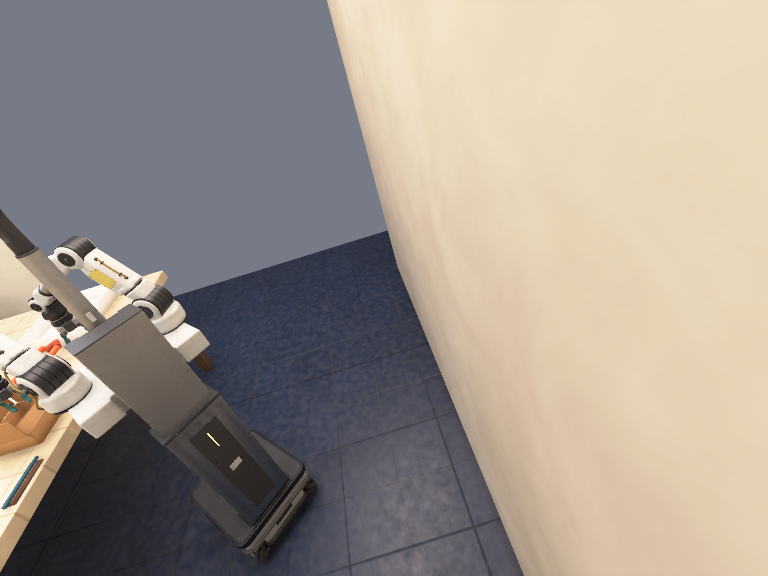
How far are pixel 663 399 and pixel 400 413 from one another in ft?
6.28

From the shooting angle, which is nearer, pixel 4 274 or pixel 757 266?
pixel 757 266

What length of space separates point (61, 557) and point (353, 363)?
1826mm

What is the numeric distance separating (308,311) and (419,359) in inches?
45.63

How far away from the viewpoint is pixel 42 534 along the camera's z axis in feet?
6.71

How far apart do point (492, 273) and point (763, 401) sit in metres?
0.45

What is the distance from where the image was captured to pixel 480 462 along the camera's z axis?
167.3 cm

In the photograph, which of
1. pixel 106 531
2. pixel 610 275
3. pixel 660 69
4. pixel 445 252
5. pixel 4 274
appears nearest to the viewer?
pixel 660 69

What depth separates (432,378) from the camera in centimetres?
224.7

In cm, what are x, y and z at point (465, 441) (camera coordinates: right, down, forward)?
(42.0, 79.1, 188.4)

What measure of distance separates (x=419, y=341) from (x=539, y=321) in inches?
80.11

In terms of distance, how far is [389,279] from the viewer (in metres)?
3.19

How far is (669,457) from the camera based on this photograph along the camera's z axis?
320 mm

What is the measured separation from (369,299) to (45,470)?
6.943ft

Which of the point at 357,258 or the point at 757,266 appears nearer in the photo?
the point at 757,266

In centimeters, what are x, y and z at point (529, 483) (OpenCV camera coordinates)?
(34.3, 46.0, 86.1)

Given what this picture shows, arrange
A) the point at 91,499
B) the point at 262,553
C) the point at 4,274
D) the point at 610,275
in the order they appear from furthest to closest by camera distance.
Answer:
the point at 4,274, the point at 91,499, the point at 262,553, the point at 610,275

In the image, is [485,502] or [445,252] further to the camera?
[485,502]

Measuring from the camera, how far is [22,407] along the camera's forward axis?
1545mm

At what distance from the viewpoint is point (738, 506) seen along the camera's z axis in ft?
0.85

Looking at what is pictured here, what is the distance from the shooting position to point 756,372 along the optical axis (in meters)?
0.22

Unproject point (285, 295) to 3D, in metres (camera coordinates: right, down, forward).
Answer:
(-0.913, 0.070, 3.389)

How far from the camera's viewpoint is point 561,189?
357mm
